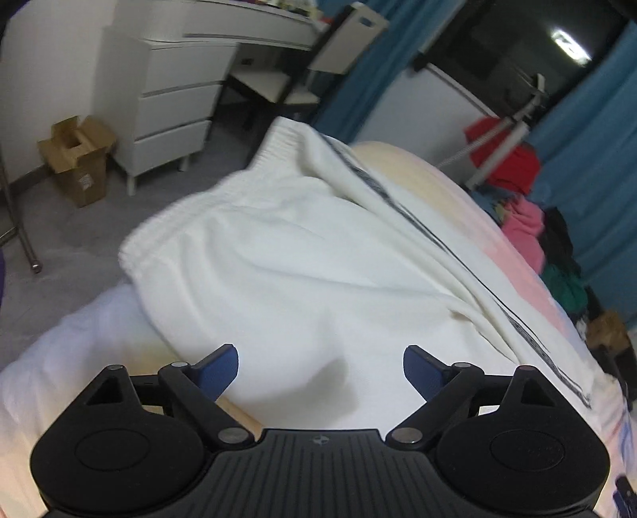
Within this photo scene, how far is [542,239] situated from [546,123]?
645 millimetres

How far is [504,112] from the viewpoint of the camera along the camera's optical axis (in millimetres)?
1330

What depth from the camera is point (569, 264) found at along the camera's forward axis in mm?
1180

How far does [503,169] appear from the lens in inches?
45.87

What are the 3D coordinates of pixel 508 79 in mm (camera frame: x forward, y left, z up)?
(1213, -1099, 1178)

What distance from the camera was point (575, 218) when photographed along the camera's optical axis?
4.308 feet

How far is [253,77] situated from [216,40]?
47.0 centimetres

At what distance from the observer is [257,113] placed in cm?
162.8

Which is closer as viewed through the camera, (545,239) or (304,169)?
(304,169)

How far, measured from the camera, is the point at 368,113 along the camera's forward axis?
5.356 feet

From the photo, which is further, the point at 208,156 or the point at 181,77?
the point at 208,156

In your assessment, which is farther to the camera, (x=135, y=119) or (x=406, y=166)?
(x=135, y=119)

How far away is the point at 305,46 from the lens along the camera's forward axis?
110.5 centimetres

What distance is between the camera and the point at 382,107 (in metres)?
1.634

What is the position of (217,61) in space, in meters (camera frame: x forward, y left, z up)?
(0.808, 0.375, 0.777)

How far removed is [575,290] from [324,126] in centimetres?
176.1

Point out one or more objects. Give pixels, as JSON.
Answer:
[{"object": "white trousers", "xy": [303, 255]}]

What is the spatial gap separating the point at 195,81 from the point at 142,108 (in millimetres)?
221
